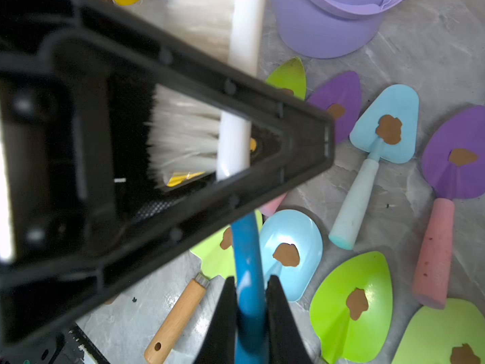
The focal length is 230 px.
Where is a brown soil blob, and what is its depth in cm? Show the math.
Pixel: (388, 129)
Opposite edges: (386, 142), (394, 117)
Size in the image = √((394 − 386)² + (142 − 117)²) = 26 px
True size ≈ 3.1 cm
Distance from the camera = focal length × true size ÷ size in the image = 230 × 3.1 ÷ 26 = 27.4 cm
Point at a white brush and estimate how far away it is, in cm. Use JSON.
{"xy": [199, 139], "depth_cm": 7.3}
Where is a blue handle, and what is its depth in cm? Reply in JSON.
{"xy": [251, 274], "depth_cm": 7.5}
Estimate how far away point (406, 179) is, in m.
0.268
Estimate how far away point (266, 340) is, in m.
0.073
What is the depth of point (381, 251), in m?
0.249
